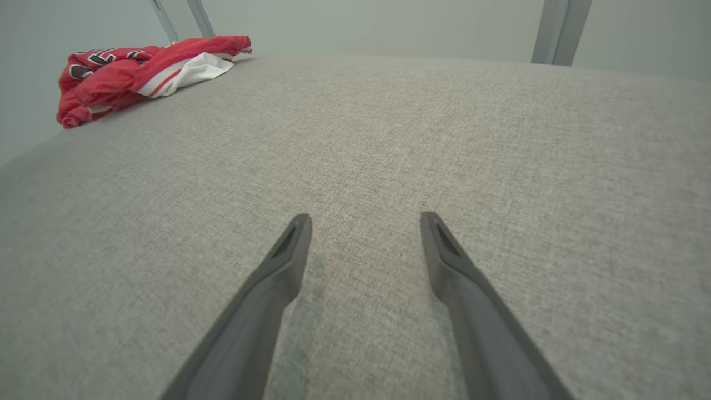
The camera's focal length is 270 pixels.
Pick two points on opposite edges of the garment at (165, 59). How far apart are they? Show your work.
Physical size ≈ 25.0 cm
Opposite edges: (61, 94), (236, 36)
Apparent size = sqrt((236 - 61)^2 + (94 - 36)^2) = 184 px
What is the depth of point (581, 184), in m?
0.121
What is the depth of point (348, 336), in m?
0.094
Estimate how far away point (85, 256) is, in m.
0.153
